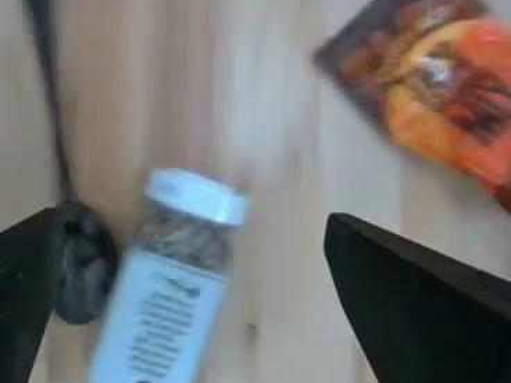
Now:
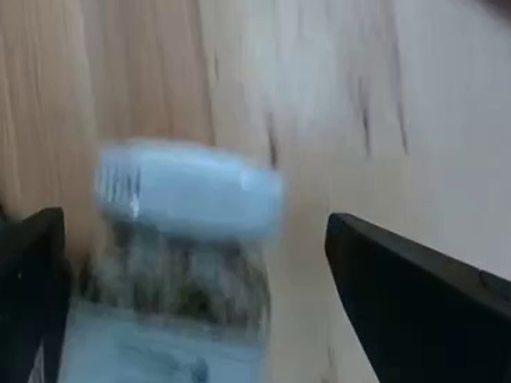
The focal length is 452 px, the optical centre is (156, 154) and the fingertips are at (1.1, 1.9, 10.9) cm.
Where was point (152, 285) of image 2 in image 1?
[173, 244]
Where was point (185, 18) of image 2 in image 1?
[204, 98]
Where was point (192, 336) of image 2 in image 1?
[191, 273]
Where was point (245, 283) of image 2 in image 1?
[220, 248]
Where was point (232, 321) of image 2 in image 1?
[211, 267]
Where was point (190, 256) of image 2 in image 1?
[196, 231]
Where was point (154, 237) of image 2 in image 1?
[179, 220]
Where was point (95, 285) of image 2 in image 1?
[143, 239]
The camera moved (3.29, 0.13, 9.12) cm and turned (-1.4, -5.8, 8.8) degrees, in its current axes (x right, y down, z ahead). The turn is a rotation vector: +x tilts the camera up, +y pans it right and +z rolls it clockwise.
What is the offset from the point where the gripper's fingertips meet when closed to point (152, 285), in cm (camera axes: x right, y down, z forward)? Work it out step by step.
In image 1: (173, 244)
Lens distortion: small
Without the rotation = (173, 244) rotated by (1.4, 5.8, -8.8) degrees = (232, 226)
Parallax in x = 232 - 152 = 80 px
Pixels from centre = 232 - 156 = 76 px
Depth = (focal length * move right - pixels from centre * move ahead) / parallax = (452 * 3.29 - 76 * 9.12) / 80 = (1487.08 - 693.12) / 80 = 793.96 / 80 = 9.9 cm
Right of the camera = (x - centre x) * depth / focal length = (152 - 156) * 9.9 / 452 = -0.1 cm
Down from the camera = (y - centre y) * depth / focal length = (285 - 154) * 9.9 / 452 = 2.9 cm
From the fingertips = (right, down, depth) - fingertips = (-0.1, 2.9, 9.9) - (1.1, 1.9, 10.9) = (-1.2, 1.0, -1.0) cm
Is that point where the fingertips would close? yes
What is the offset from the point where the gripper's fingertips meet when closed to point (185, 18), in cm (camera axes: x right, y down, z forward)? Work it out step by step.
In image 1: (204, 98)
Lens distortion: small
Without the rotation = (204, 98) rotated by (1.4, 5.8, -8.8) degrees = (241, 75)
Parallax in y = 75 - 18 = 57 px
Pixels from centre = 75 - 154 = -79 px
Depth = (focal length * move down - pixels from centre * move ahead) / parallax = (452 * 0.13 - (-79) * 9.12) / 57 = (58.76 - (-720.48)) / 57 = 779.24 / 57 = 13.7 cm
Right of the camera = (x - centre x) * depth / focal length = (185 - 156) * 13.7 / 452 = 0.9 cm
Down from the camera = (y - centre y) * depth / focal length = (18 - 154) * 13.7 / 452 = -4.1 cm
From the fingertips = (right, down, depth) - fingertips = (0.9, -4.1, 13.7) - (1.1, 1.9, 10.9) = (-0.2, -6.0, 2.8) cm
Is that point where the fingertips would close? no
